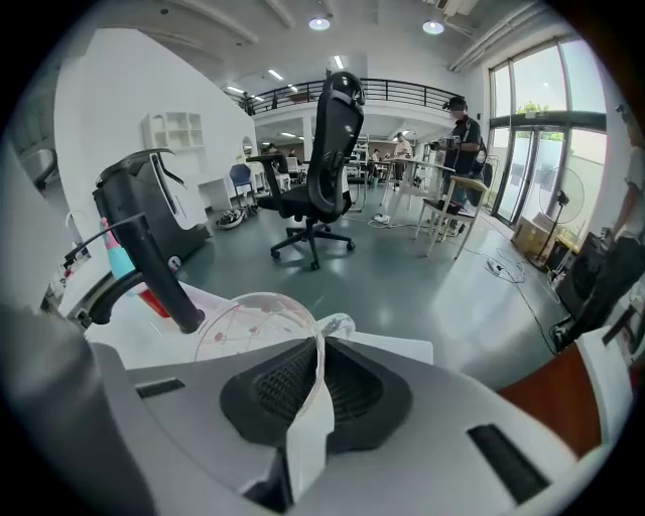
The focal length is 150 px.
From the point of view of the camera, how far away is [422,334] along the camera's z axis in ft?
2.130

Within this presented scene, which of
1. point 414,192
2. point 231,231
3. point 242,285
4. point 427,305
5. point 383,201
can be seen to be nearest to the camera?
point 427,305

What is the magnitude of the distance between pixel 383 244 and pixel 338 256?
18.99 inches

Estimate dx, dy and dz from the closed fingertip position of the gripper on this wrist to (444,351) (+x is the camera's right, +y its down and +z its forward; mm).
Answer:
(598, 384, 453)

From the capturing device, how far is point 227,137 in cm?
235.8

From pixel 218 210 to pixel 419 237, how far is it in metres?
3.343

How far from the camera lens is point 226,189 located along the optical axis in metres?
2.303

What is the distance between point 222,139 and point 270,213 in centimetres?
217.7

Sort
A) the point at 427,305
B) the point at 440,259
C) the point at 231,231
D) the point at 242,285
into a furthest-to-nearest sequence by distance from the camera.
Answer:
the point at 231,231
the point at 440,259
the point at 242,285
the point at 427,305

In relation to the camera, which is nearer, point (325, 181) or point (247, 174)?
point (325, 181)

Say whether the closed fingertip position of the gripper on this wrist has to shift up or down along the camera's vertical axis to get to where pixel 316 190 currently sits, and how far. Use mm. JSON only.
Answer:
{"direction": "up", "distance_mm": 434}

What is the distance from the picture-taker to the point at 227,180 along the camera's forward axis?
8.628ft

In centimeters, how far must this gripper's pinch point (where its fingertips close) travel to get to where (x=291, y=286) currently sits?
85.7

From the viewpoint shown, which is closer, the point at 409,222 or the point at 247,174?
the point at 409,222

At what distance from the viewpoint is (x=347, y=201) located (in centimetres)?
99.8

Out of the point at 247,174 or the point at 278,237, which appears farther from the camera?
the point at 247,174

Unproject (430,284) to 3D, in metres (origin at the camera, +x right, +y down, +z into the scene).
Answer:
(0.745, 0.161, 0.926)

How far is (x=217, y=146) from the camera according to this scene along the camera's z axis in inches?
85.65

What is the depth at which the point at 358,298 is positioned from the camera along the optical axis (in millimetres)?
854

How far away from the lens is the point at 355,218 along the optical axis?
74.54 inches

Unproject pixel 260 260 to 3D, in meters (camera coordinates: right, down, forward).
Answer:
(-0.505, -0.009, 1.160)

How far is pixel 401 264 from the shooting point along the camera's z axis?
3.645ft

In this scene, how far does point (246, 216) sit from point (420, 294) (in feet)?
7.168

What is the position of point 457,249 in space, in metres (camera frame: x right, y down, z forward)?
(1.403, -0.129, 1.297)

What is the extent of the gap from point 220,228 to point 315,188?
1.640 m

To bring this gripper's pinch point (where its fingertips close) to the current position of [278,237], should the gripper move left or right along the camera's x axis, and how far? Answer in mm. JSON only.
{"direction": "left", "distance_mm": 445}

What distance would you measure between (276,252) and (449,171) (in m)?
1.890
